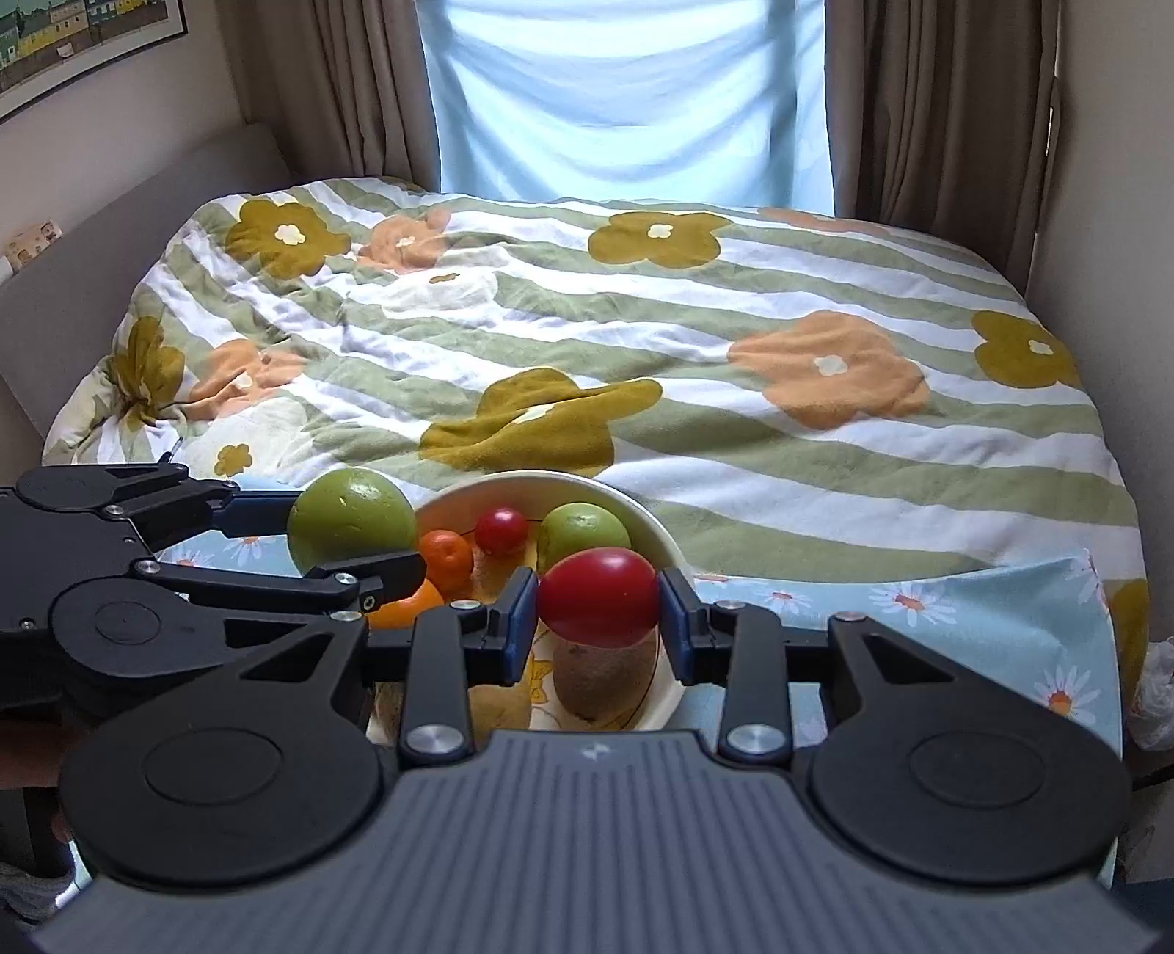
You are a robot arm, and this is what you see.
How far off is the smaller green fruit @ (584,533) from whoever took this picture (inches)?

Around 11.0 inches.

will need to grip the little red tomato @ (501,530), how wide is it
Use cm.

Around 3.2 centimeters.

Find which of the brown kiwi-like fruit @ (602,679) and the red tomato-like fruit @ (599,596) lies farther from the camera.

The brown kiwi-like fruit.

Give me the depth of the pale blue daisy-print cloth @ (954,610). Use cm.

Around 27.7 centimeters.

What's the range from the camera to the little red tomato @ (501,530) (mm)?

Around 317 millimeters.

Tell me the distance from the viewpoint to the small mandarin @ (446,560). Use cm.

Around 29.8 centimeters.

